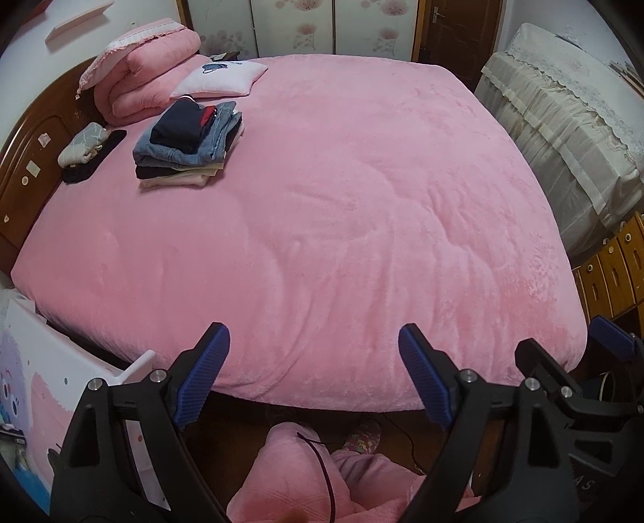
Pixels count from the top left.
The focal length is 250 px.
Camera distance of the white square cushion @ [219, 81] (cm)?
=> 88.2 cm
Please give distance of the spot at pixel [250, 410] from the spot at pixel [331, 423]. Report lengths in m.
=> 0.416 m
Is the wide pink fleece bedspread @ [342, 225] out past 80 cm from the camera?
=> Nope
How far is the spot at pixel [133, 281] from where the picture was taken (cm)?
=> 48.1 cm
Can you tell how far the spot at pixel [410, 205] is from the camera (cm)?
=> 59.0 cm
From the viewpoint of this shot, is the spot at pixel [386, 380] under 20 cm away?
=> Nope
